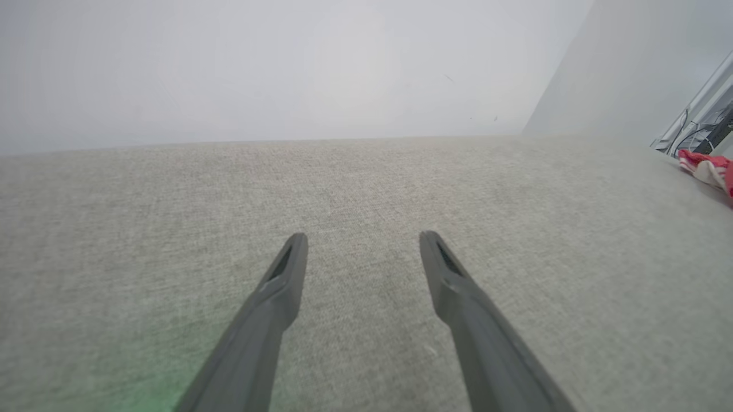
The camera's distance to point column 424, row 228 comes out to one hundred forty-five millimetres.
In camera coordinates, point column 311, row 39 has a depth of three hundred nineteen millimetres.
From where the picture was taken, point column 91, row 353 is about eighty-three millimetres away.
In this image, the depth of point column 550, row 190 is roughly one hundred eighty-nine millimetres.
The range from the camera to point column 471, row 365 is sixty-three millimetres.
From point column 550, row 190 to point column 311, row 39 it is two hundred eighty-seven millimetres.
Point column 76, row 254 appears at a camera distance of one hundred eight millimetres.
The distance from point column 550, row 68 to point column 471, row 365 is six hundred ten millimetres.
